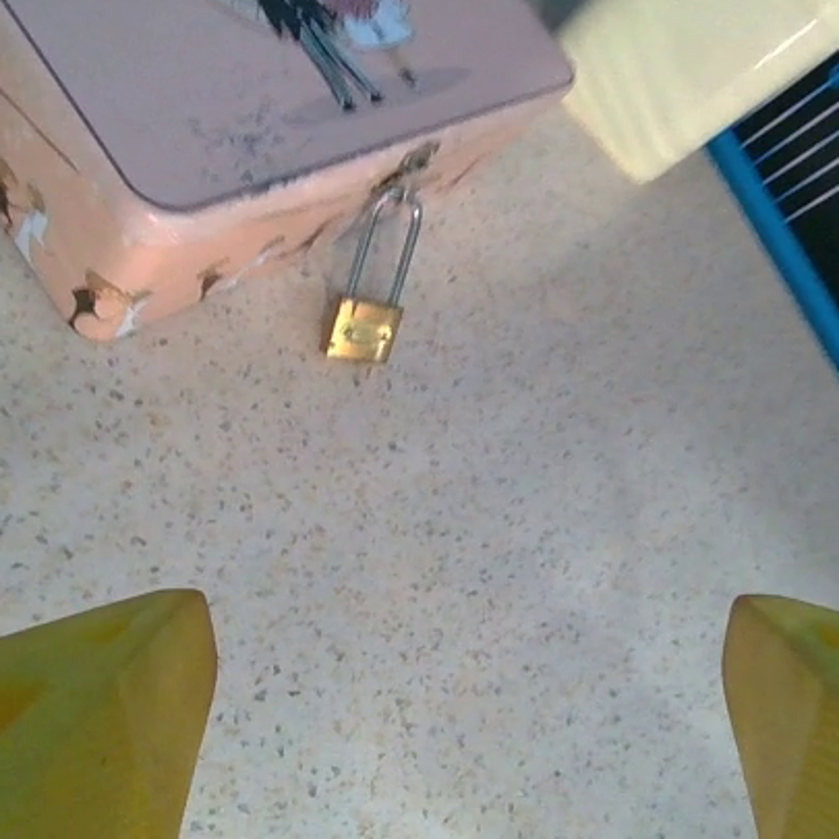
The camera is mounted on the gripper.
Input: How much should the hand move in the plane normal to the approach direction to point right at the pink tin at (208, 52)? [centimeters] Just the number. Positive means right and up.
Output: [-8.5, +3.8]
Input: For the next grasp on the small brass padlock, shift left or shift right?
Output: left
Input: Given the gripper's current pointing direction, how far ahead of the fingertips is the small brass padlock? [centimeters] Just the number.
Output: 23.1
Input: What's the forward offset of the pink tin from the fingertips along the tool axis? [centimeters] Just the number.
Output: 20.4
